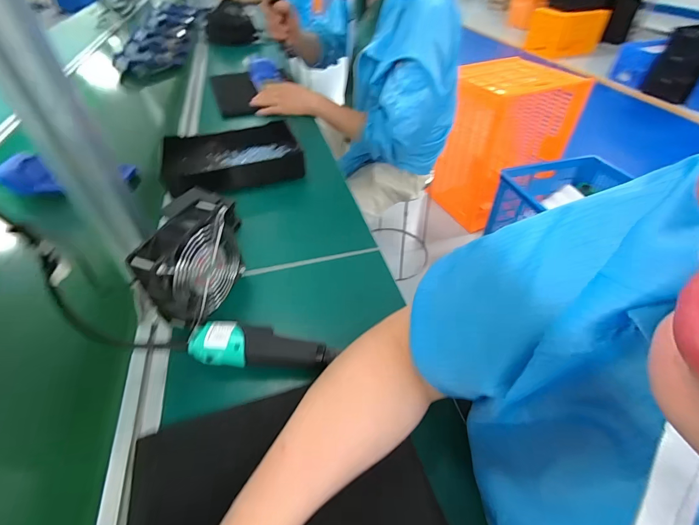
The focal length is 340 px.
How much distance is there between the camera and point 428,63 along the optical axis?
2.443 ft

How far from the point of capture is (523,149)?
163.9 centimetres

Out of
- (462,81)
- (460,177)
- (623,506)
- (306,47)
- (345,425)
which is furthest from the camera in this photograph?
(460,177)

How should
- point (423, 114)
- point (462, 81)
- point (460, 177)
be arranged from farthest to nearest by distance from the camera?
point (460, 177) > point (462, 81) > point (423, 114)

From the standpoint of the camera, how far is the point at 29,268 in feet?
2.06

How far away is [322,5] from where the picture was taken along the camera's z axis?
0.92 metres

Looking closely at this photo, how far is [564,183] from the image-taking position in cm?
139.1

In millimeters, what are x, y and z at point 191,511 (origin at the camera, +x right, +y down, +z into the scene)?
(-146, 229, 314)

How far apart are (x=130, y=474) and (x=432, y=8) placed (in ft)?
3.08

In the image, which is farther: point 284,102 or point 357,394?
point 284,102

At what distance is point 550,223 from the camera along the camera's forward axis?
0.23 meters

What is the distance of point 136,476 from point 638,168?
9.356ft

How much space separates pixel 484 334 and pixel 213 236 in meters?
0.32

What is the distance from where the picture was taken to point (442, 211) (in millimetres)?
1812

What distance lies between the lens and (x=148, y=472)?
316 millimetres

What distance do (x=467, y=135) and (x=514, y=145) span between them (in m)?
0.23

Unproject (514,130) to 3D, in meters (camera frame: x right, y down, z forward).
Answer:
(0.764, -0.609, 1.572)

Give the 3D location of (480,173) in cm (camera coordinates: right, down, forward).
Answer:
(67.1, -45.4, 174.7)

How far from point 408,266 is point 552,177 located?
67.6 cm

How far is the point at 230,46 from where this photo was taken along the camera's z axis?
1378mm

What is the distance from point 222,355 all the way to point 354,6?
94.6cm

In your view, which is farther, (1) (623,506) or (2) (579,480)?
(2) (579,480)

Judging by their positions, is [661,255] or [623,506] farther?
[623,506]
